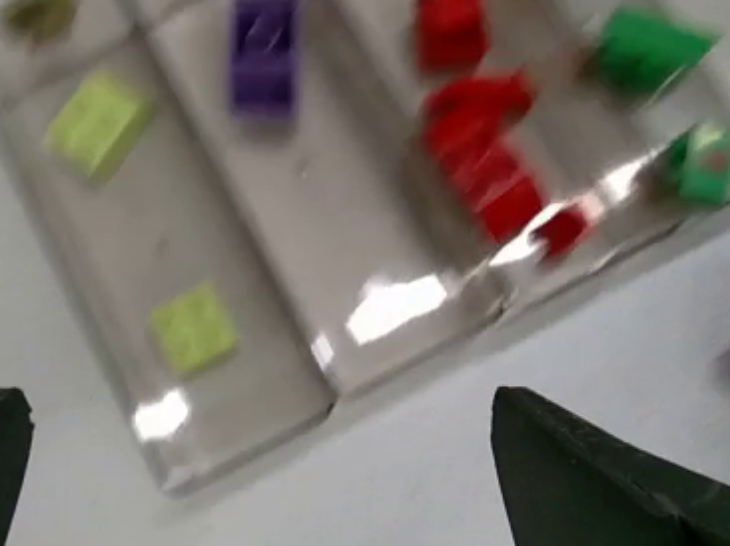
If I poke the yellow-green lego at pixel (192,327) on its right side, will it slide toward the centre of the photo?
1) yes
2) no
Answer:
2)
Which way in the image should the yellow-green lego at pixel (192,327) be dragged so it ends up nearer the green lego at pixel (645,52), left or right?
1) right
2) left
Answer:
1)
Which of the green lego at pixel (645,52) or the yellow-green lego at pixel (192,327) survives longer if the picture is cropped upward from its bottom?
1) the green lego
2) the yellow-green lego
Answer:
1)
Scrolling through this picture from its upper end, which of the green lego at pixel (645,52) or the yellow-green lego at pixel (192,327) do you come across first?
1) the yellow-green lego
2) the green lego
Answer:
2)
